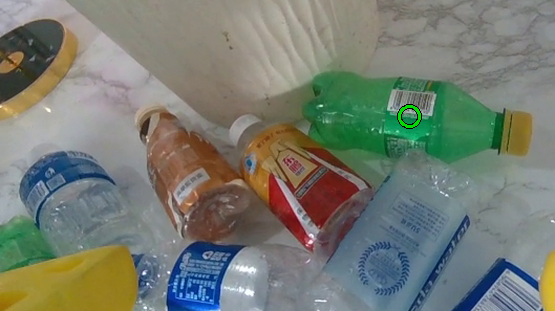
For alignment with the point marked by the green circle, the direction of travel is right.
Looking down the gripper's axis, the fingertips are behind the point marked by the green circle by 18.1 centimeters.
